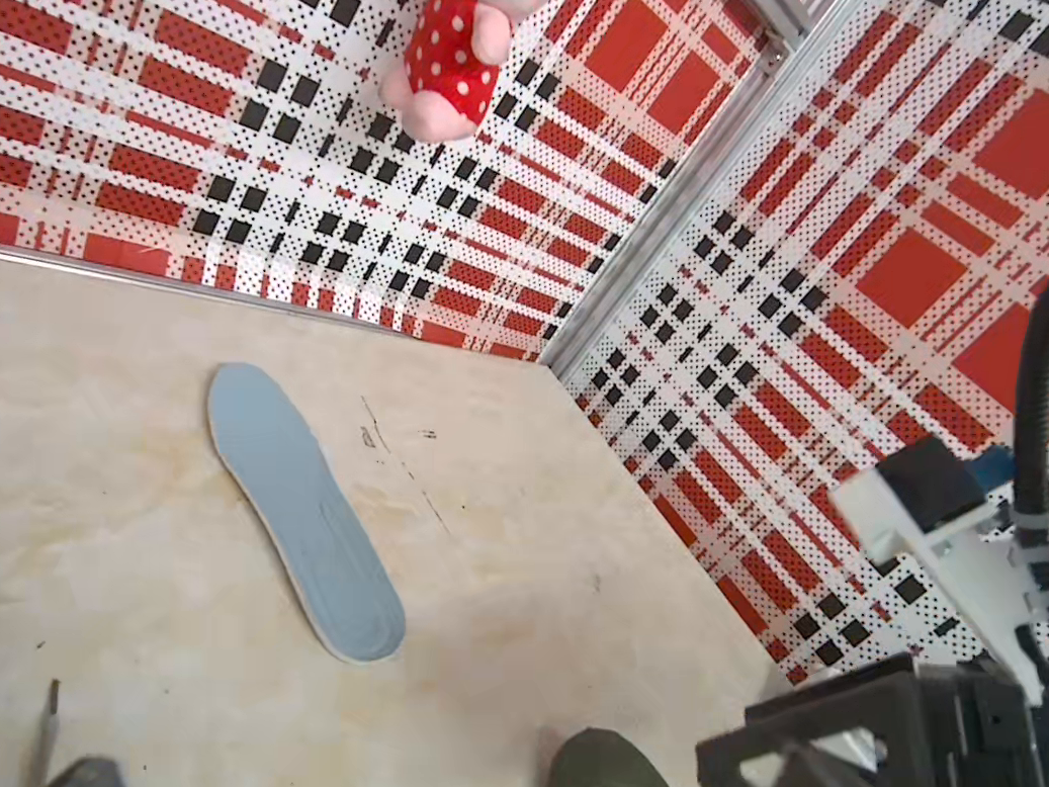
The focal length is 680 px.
If the image were rotated a full 360 degrees, which side would the pale blue-edged insole be on, left or right?
Answer:
Left.
To slide the pale blue-edged insole to the nearest side edge of the photo, which way should it move, right or left?
Answer:
Left.
